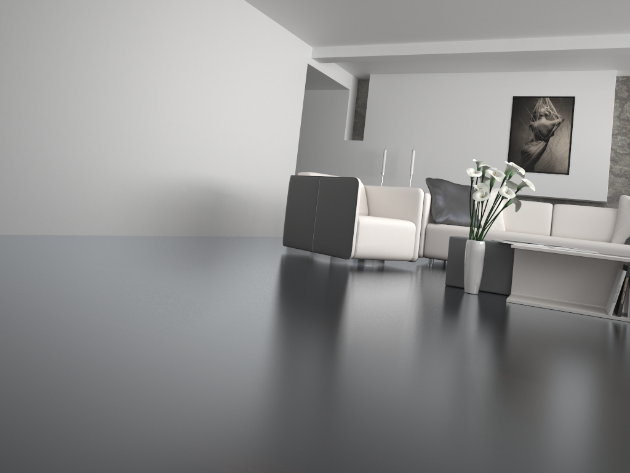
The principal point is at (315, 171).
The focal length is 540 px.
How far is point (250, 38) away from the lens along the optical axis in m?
5.88

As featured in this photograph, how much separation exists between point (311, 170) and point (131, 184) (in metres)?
4.21

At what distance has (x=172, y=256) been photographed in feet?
11.1

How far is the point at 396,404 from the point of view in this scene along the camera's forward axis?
3.76 ft

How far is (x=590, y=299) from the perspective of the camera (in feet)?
10.1

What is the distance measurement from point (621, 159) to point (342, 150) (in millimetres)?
3713

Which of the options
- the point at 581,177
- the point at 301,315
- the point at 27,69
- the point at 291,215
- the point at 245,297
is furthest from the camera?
the point at 581,177

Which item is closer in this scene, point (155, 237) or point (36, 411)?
point (36, 411)

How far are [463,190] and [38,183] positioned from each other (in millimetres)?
3725

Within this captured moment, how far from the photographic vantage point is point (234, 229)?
5860 mm

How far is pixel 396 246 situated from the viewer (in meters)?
4.27

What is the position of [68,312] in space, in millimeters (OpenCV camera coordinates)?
(-744, 426, 1635)

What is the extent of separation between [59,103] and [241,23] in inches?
94.0

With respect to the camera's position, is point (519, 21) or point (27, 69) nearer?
point (27, 69)

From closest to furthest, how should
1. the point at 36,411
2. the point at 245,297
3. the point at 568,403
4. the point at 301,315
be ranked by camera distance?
1. the point at 36,411
2. the point at 568,403
3. the point at 301,315
4. the point at 245,297

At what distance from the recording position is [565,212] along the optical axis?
16.9 feet

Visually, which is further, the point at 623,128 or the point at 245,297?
the point at 623,128

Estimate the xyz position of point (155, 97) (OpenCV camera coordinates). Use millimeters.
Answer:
(-1376, -643, 4686)

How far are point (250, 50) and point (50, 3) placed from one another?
244 centimetres

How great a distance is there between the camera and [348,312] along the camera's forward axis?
2.15 metres

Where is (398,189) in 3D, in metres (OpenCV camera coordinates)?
(0.72, 0.15, 4.63)

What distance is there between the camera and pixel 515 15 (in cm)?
534

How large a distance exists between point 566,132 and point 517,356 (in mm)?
5850
